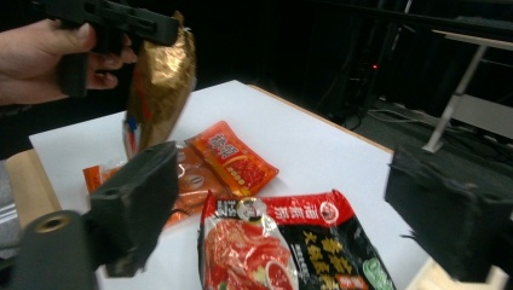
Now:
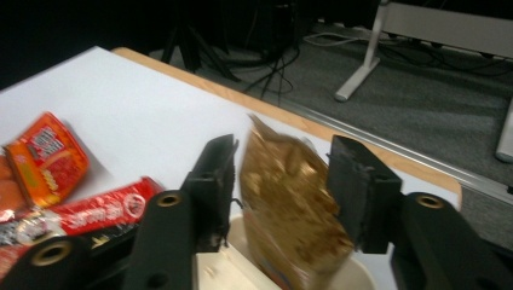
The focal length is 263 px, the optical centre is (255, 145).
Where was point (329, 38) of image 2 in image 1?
[390, 115]
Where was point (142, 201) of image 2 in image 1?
[334, 209]
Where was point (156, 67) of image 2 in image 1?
[290, 105]
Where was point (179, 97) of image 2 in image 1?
[324, 133]
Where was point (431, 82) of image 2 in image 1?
[499, 176]
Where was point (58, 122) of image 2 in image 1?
[231, 131]
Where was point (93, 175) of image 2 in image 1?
[269, 180]
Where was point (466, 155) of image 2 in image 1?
out of view
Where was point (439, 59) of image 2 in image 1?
[506, 156]
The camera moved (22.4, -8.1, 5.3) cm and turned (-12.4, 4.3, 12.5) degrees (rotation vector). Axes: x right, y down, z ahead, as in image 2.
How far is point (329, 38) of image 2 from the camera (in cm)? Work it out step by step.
Match in image 1: (390, 115)
Lens distortion: small
With the camera's turn undone = (390, 115) rotated by (12.4, -4.3, -12.5) degrees = (357, 30)
Disparity in x = 357 − 329 = 28 px
Pixels from centre = 357 − 255 = 102 px
Depth = (focal length × move right − pixels from centre × move ahead) ÷ disparity = (263 × 22.4 − 102 × 5.3) ÷ 28 = (5891.2 − 540.6) ÷ 28 = 5350.6 ÷ 28 = 191.1 cm
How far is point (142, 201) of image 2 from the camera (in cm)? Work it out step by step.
Match in image 1: (334, 209)
Lens distortion: small
With the camera's turn undone = (334, 209) rotated by (12.4, -4.3, -12.5) degrees = (317, 135)
Disparity in x = 317 − 142 = 175 px
Pixels from centre = 317 − 255 = 62 px
Depth = (focal length × move right − pixels from centre × move ahead) ÷ disparity = (263 × 22.4 − 62 × 5.3) ÷ 175 = (5891.2 − 328.6) ÷ 175 = 5562.6 ÷ 175 = 31.8 cm
